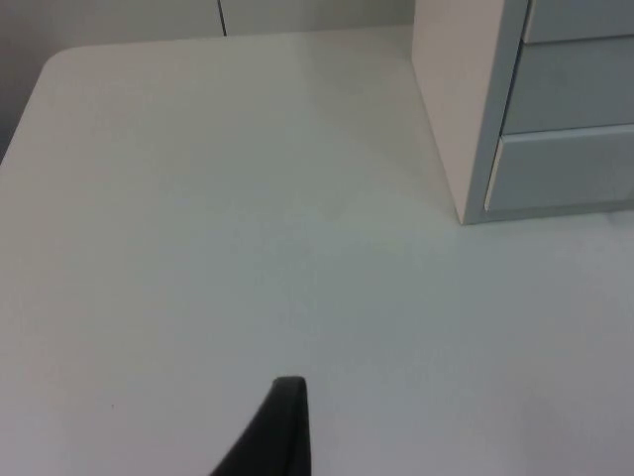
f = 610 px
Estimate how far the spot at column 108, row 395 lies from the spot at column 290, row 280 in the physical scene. approx. 0.161 m
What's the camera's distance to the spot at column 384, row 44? approx. 0.723 m
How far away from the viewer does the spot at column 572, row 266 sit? approx. 0.493 m
